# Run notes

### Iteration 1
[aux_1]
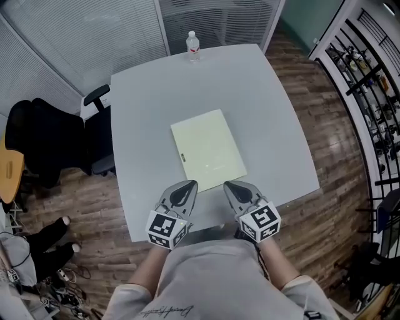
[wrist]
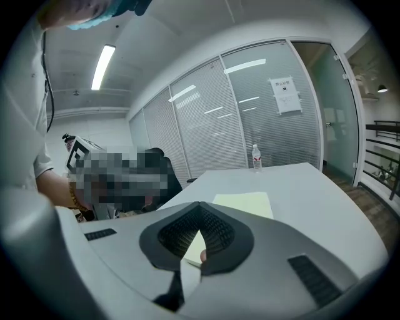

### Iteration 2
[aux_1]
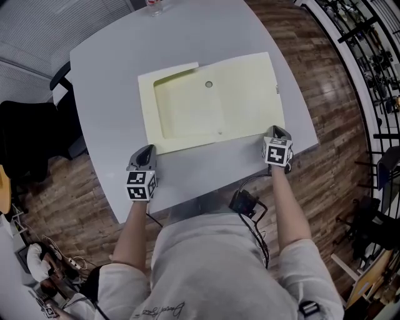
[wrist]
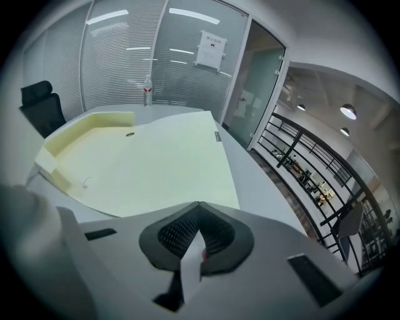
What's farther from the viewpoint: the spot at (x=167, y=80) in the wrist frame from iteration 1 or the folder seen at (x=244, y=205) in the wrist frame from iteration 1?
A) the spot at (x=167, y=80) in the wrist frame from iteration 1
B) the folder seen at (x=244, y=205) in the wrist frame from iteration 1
A
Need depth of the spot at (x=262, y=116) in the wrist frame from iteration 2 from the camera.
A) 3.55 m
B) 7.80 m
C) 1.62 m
C
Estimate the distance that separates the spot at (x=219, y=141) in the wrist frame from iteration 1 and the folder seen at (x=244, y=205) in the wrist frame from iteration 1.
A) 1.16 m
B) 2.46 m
A
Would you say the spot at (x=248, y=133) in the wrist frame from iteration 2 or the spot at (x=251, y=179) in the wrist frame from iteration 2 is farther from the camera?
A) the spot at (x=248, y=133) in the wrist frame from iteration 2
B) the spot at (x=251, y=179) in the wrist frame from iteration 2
A
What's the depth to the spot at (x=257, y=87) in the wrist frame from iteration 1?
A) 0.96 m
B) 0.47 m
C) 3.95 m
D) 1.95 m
A
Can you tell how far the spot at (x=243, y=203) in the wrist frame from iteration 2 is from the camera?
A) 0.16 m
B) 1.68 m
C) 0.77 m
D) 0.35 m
A
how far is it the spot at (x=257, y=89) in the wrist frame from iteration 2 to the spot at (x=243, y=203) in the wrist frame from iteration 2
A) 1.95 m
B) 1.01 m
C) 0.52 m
A
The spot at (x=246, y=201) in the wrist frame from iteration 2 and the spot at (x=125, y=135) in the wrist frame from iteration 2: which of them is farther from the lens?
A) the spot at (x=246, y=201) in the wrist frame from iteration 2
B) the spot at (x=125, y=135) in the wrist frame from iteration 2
B
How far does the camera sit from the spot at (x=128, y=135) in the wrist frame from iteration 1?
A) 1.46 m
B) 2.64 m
B
